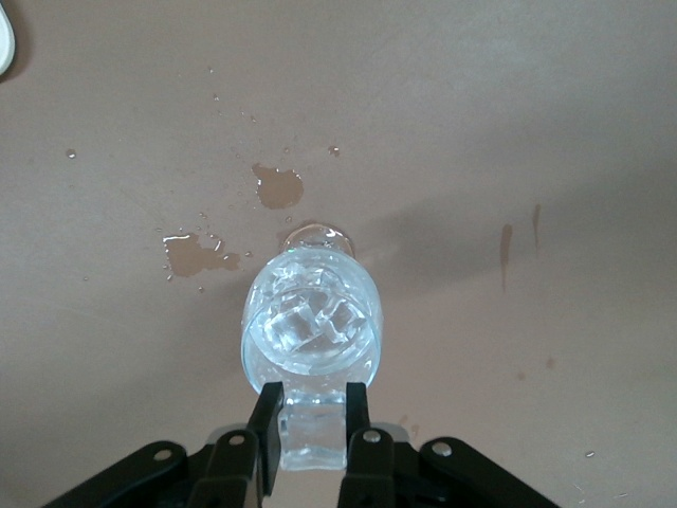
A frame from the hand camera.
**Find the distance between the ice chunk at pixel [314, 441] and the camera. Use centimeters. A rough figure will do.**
about 15 centimeters

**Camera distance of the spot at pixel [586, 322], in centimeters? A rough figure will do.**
about 39 centimeters

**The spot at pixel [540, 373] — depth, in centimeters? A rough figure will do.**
about 40 centimeters

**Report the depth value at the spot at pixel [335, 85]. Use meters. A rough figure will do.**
about 0.34 meters

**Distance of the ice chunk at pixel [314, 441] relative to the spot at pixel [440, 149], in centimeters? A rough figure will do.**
about 28 centimeters

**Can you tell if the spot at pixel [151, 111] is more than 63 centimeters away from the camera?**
no

